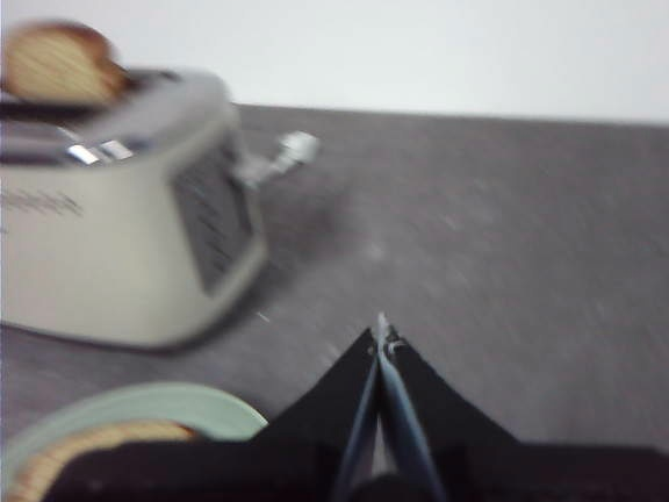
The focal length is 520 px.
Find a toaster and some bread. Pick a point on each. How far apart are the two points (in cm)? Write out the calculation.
Toaster: pixel (135, 238), depth ≈ 33.5 cm
Bread: pixel (55, 62), depth ≈ 38.6 cm
Offset across the image ≈ 15.4 cm
Depth offset = 38.6 − 33.5 = 5.1 cm
Distance = √(offset across the image² + depth offset²) = √(15.4² + 5.1²) = 16.2 cm
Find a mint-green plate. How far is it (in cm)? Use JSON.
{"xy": [217, 415], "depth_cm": 34.5}
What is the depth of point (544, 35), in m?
0.673
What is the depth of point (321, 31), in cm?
74.2
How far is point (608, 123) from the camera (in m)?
0.708
